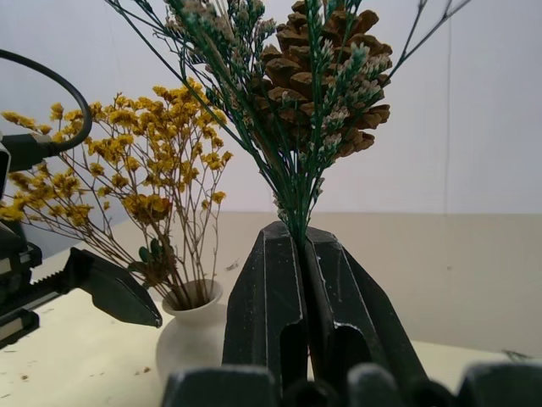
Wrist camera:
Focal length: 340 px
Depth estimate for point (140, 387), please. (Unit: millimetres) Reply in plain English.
About 359 mm from the camera.
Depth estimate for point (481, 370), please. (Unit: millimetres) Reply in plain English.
About 44 mm from the camera.
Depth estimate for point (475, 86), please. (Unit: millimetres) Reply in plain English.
About 590 mm from the camera.
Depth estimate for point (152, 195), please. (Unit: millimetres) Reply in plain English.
About 259 mm from the camera.
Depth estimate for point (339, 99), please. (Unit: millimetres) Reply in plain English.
About 85 mm from the camera.
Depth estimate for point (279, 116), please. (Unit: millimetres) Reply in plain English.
About 89 mm from the camera.
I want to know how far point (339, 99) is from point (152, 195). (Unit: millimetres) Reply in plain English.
Roughly 206 mm in a straight line.
